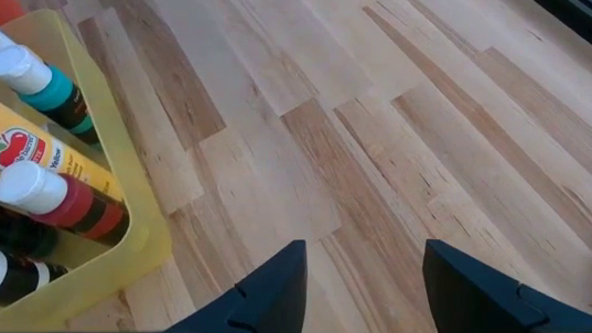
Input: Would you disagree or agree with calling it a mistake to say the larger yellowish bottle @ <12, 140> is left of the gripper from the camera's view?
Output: Disagree.
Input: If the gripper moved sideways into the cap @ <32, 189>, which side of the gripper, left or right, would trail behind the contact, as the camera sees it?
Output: Right.
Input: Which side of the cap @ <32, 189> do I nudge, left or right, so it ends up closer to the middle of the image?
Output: Left.
